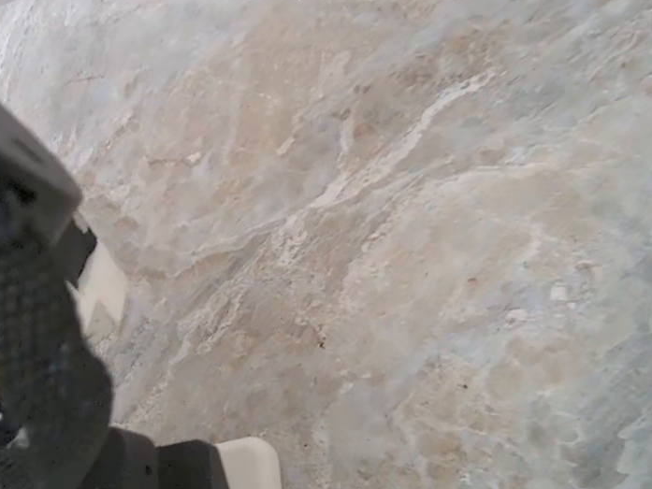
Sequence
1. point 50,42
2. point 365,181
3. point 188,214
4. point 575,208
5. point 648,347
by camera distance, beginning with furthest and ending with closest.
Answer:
point 50,42 > point 188,214 > point 365,181 > point 575,208 > point 648,347

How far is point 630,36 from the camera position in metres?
0.30

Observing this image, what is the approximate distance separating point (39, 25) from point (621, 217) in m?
0.40

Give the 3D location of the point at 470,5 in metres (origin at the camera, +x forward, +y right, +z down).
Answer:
(0.331, 0.062, -0.101)

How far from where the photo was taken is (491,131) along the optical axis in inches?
11.67

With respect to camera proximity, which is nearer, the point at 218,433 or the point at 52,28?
the point at 218,433

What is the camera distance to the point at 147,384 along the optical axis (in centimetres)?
29.2

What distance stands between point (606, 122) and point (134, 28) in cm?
28.6

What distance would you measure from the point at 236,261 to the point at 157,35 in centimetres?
17.5

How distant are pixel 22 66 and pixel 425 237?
0.33 m

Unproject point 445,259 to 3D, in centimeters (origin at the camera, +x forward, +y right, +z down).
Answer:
(27.5, 4.6, 0.8)

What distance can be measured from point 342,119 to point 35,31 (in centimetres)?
27.4

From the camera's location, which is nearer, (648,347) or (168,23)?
(648,347)

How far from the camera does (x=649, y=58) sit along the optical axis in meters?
0.29

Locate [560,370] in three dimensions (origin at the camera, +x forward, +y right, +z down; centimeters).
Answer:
(24.2, 8.1, 4.5)

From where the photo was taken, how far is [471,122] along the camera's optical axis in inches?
11.86

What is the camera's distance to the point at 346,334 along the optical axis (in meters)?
0.27

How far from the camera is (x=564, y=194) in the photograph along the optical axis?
0.27 m

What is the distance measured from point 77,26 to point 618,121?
34.6 cm

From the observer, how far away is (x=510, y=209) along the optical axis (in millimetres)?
277

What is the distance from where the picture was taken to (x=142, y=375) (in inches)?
11.64

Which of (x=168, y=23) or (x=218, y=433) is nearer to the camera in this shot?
(x=218, y=433)

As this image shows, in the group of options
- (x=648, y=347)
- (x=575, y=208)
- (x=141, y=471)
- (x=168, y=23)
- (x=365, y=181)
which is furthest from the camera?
(x=168, y=23)
